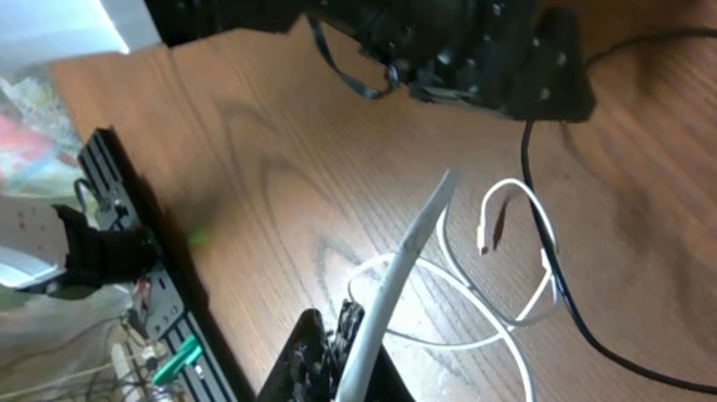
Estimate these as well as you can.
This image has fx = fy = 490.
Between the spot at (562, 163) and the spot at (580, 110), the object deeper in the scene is the spot at (562, 163).
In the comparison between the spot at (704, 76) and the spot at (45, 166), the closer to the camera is the spot at (704, 76).
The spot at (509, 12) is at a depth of 25.8 cm.
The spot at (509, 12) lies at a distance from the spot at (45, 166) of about 116.4 cm.
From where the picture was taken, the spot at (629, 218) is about 35.8 cm away.
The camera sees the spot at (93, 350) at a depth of 163.8 cm.
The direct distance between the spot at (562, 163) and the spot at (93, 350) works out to 174.9 cm.
